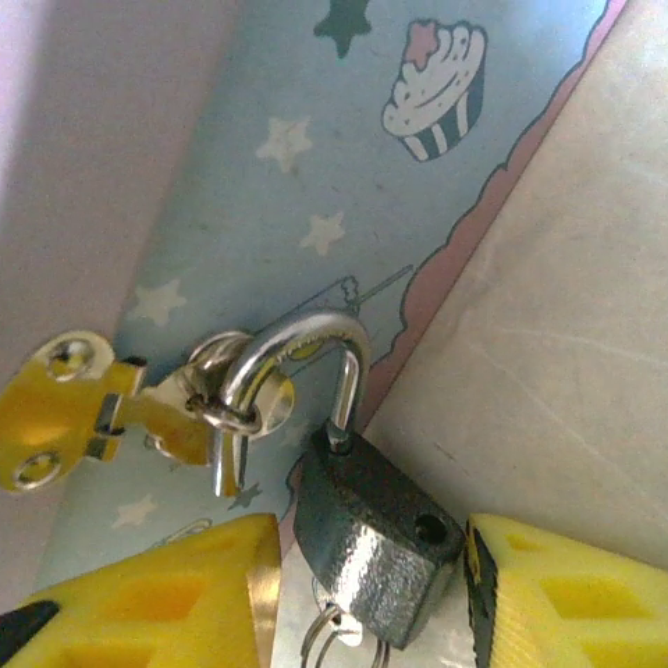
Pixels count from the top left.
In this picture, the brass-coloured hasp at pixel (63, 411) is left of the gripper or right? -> Left
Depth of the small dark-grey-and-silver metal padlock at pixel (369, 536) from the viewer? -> 90 mm
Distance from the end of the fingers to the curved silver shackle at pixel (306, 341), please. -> 39 mm
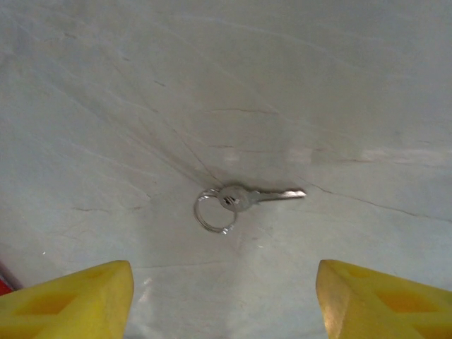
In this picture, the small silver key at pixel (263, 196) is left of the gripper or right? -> Right
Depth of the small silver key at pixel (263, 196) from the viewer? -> 129 mm
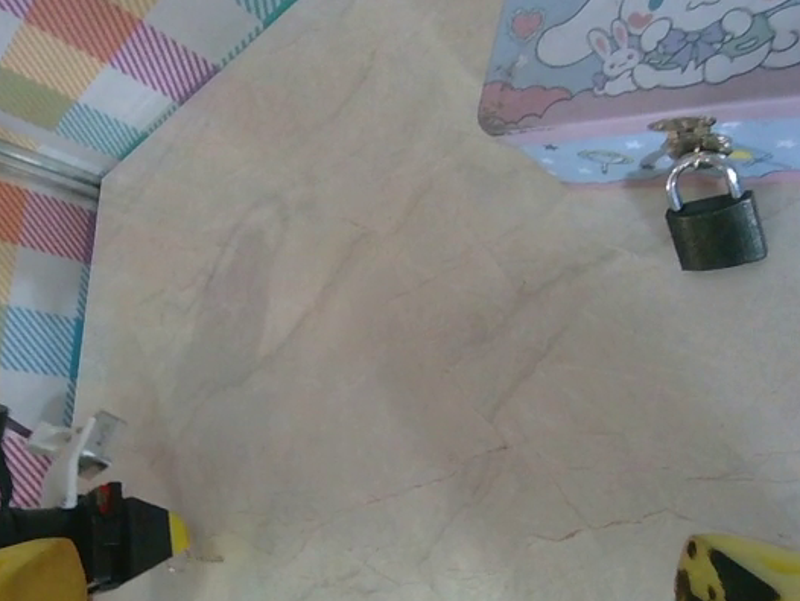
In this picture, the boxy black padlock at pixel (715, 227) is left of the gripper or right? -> Right
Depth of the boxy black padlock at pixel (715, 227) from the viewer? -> 235 mm
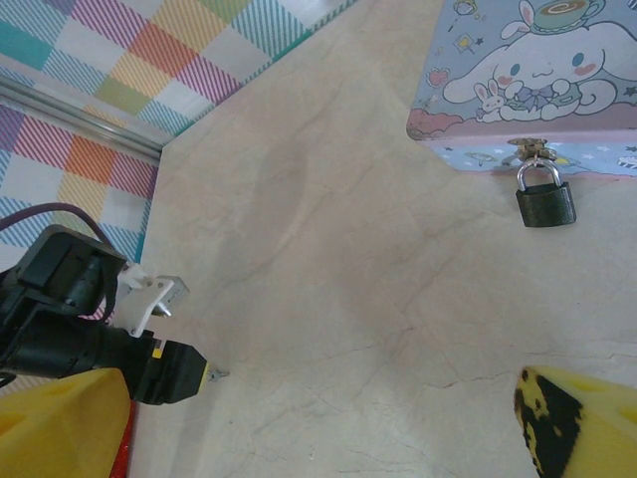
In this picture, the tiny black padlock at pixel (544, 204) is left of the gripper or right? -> Right
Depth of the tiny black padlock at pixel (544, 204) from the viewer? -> 260 mm
